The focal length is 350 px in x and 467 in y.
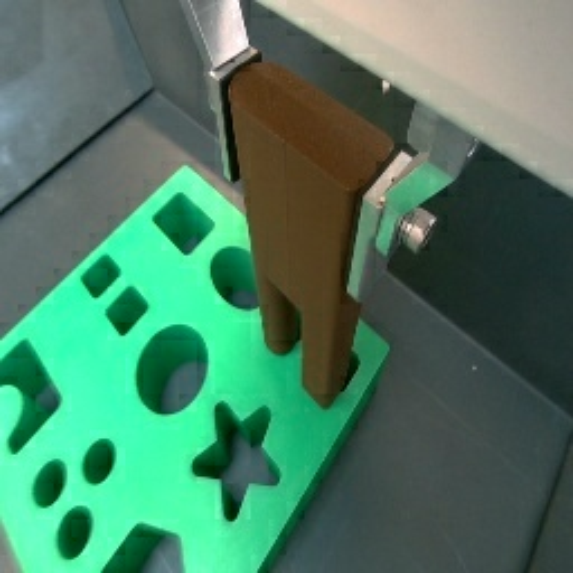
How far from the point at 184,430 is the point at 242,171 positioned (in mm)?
144

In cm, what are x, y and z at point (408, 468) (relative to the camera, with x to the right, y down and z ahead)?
(9.6, 10.2, 25.9)

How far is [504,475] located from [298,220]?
0.759 ft

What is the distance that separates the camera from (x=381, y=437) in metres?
0.270

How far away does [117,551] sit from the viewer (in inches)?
8.05

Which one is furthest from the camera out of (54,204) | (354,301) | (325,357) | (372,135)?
(54,204)

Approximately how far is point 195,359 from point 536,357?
0.884ft

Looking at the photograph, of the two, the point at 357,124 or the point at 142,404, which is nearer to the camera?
the point at 357,124

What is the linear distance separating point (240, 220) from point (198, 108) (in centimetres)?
18.2

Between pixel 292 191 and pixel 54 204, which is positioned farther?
pixel 54 204

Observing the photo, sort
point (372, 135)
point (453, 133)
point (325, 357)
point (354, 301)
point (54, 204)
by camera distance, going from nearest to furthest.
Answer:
point (453, 133) → point (372, 135) → point (354, 301) → point (325, 357) → point (54, 204)

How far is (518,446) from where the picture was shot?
0.261m

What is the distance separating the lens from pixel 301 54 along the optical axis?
28.2cm

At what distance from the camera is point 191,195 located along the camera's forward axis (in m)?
0.323

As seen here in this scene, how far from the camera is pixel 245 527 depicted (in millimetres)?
204

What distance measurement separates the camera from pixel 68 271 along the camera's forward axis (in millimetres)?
355

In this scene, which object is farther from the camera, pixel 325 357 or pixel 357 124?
pixel 325 357

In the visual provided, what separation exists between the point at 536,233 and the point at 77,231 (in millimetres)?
416

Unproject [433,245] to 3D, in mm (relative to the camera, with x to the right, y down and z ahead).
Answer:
(124, -25, 281)

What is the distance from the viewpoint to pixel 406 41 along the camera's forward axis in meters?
0.072

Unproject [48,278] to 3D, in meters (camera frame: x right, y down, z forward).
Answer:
(-0.236, -0.006, 0.353)

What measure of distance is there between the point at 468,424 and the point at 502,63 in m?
0.257

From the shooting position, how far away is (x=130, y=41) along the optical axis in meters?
0.456
